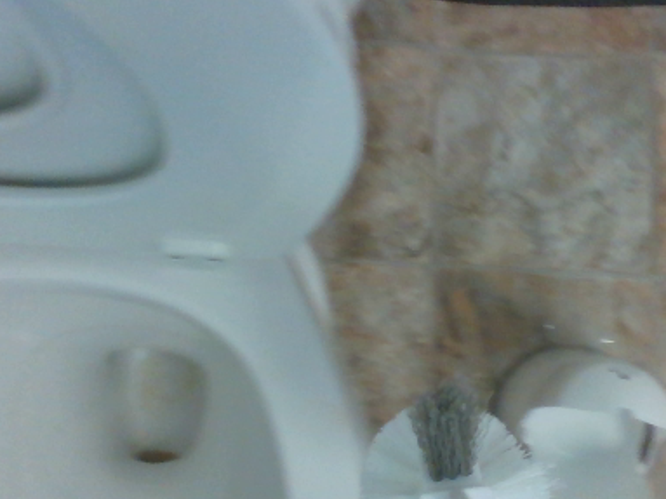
In this image, is the spot at (329,437) over 40 cm away from the camera? (yes/no) Yes.
More than 40 cm between the camera and the bowl at (47,491)? (yes/no) Yes.
how far is the spot at (456,96) from the bowl at (47,491) in real life
[centimeters] Reply in plain English. Best guess: 48 cm.
Is it the spot at (320,336) or the spot at (77,388) that's farther from the camera? Reply in plain English. The spot at (77,388) is the farther one.
camera to the spot at (456,96) distance pls
[centimeters] Reply in plain English. About 94 cm from the camera.
Estimate depth: the spot at (345,240). [centimeters] Reply in plain English. 94 cm, roughly.
Compute the depth of the spot at (341,376) in camera coordinates. [centimeters] Reply in plain English. Roughly 59 cm.
how far is the spot at (628,134) from the spot at (341,376) in real life
[centimeters] Reply in plain English. Just about 46 cm.
